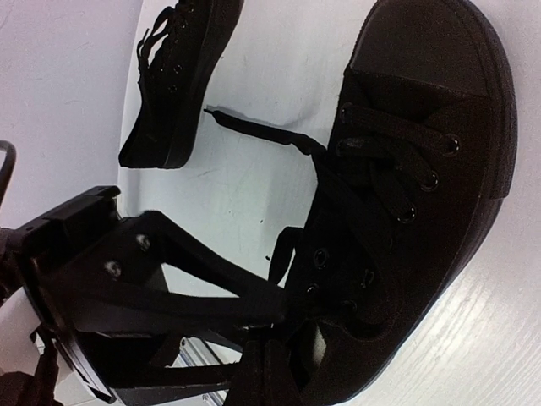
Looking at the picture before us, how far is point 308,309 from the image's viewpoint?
4.77 inches

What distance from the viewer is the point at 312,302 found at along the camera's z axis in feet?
0.406

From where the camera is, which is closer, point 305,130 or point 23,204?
point 305,130

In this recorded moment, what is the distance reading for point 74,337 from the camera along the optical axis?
0.295 ft

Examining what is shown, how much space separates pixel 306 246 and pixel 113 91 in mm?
549

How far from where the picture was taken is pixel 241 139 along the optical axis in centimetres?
24.9

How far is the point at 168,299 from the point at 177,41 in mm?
238

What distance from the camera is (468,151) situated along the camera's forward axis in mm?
91

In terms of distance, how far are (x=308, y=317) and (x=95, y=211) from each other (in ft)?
0.346

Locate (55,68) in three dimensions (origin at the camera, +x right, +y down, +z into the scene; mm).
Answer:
(-391, -252, 408)

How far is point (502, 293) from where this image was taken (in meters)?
0.108

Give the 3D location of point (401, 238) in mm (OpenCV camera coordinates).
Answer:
(58, 14, 112)

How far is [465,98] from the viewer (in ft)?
0.281

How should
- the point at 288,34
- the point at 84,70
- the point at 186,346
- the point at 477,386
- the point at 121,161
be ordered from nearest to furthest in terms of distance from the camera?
the point at 477,386
the point at 288,34
the point at 121,161
the point at 186,346
the point at 84,70

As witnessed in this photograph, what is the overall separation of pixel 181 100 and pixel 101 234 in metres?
0.188

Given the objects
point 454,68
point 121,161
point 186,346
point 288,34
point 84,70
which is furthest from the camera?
point 84,70

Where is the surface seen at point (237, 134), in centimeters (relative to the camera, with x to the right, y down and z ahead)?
(-2.4, -6.2, 25.3)

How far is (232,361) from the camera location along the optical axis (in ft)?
1.001

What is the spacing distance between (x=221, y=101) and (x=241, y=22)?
0.080 meters

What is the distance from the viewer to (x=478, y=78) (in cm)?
8.1

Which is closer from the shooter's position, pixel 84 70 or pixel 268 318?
pixel 268 318

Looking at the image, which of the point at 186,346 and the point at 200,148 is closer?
the point at 200,148

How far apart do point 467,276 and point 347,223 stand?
0.077 metres
